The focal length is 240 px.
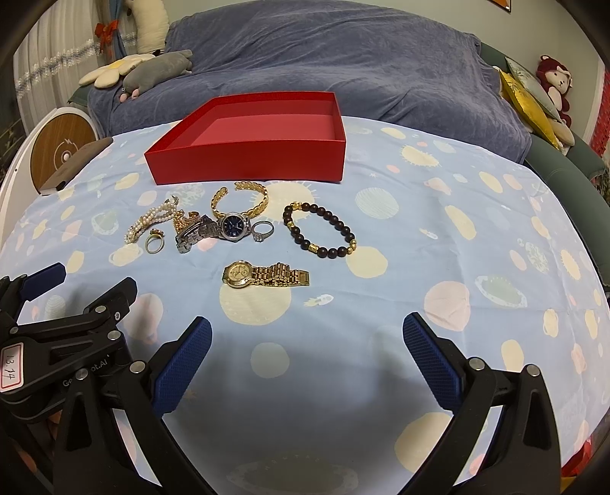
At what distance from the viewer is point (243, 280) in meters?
0.167

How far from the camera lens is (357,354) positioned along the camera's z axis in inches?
5.36

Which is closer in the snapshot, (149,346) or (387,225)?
(149,346)

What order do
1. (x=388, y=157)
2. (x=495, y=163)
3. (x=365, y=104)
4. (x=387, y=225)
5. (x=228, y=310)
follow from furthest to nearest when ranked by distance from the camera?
1. (x=365, y=104)
2. (x=495, y=163)
3. (x=388, y=157)
4. (x=387, y=225)
5. (x=228, y=310)

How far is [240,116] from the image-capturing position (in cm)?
40.2

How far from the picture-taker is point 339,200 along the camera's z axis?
235mm

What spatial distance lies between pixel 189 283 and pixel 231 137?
26.7 cm

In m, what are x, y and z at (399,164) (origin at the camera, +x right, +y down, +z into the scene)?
(0.129, -0.114, 0.290)

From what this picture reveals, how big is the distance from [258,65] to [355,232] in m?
1.164

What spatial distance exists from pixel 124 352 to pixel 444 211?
11.62 inches

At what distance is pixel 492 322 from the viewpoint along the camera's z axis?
0.143 metres

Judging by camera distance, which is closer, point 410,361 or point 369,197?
point 410,361

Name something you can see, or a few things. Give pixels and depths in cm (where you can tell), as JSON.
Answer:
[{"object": "blue dial", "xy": [233, 226], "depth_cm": 19.4}, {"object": "gold watch", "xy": [265, 275], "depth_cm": 16.9}, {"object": "empty red box", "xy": [248, 160], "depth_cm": 23.4}, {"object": "pearl bracelet", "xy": [151, 221]}, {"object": "gold cuff bracelet", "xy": [242, 200]}, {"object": "gold ring", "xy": [154, 242]}]

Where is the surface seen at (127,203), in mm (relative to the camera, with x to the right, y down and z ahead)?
(-228, -57, 234)

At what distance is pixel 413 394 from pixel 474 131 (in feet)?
3.313

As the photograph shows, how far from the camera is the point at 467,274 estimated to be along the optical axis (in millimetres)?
176

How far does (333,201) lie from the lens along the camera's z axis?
0.767ft

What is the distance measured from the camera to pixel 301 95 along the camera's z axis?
0.371m
